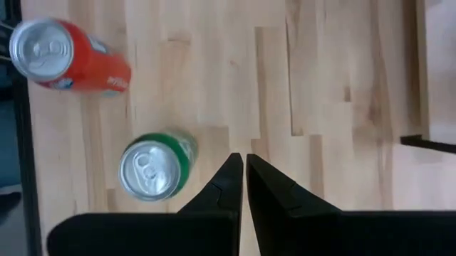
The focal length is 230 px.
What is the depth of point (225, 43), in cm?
32.1
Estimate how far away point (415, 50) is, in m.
0.324
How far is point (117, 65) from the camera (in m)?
0.275
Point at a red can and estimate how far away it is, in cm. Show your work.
Pixel: (60, 57)
Endpoints: (67, 89), (74, 24)
Size in the image = √((74 − 67)² + (89 − 24)²) = 65 px
Actual size ≈ 6.0 cm
Distance = focal length × actual size / size in the image = 230 × 6.0 / 65 = 21.2 cm
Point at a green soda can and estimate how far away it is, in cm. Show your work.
Pixel: (159, 156)
Endpoints: (125, 150), (188, 176)
Size in the image = √((188 − 125)² + (176 − 150)²) = 68 px
Actual size ≈ 6.1 cm
Distance = focal length × actual size / size in the image = 230 × 6.1 / 68 = 20.6 cm
